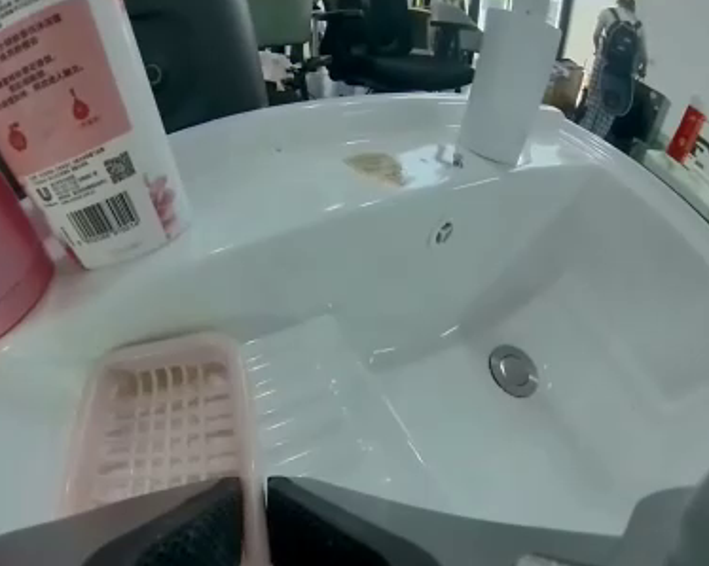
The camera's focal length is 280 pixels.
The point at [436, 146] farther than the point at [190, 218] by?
Around 9.8 centimetres, I think.
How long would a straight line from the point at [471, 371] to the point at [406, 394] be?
8.1 centimetres
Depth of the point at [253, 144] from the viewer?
The point at [253, 144] sits about 19.4 centimetres away.
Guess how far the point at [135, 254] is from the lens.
11.2 centimetres, roughly.
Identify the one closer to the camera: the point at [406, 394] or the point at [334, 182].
Should be the point at [334, 182].
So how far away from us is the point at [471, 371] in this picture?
The depth is 28.8 centimetres.
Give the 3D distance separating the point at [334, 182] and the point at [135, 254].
I get 12.2 centimetres.
